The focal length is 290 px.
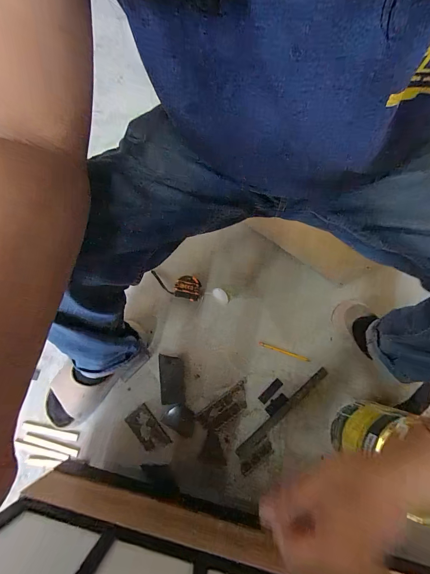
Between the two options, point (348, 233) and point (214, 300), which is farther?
point (214, 300)

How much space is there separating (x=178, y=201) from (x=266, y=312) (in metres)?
0.462

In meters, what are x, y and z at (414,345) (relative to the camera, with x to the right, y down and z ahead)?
(0.347, 0.101, 0.503)

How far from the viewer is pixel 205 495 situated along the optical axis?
0.658 metres

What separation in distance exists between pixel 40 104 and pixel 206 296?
0.586m

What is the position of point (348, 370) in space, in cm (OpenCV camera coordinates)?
(32.1, 20.0, 69.6)

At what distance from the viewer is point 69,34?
0.220m

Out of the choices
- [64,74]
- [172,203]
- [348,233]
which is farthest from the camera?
[348,233]

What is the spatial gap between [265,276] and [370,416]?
1.300ft

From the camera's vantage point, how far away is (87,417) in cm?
70.2

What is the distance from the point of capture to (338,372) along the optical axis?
0.701m

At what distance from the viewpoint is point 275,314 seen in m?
0.758

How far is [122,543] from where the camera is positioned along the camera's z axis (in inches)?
16.78

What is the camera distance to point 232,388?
2.330 feet

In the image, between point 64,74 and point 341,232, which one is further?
point 341,232

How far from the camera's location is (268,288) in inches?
30.66

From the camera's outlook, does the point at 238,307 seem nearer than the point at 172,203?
No

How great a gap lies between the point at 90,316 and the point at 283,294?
20.39 inches

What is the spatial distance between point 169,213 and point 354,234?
26.4 centimetres

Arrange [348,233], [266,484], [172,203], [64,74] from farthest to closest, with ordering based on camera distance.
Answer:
[266,484] → [348,233] → [172,203] → [64,74]

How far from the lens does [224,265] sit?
801mm

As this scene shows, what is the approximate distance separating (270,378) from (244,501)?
0.893 feet

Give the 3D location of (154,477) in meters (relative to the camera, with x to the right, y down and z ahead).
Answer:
(-0.137, 0.433, 0.659)
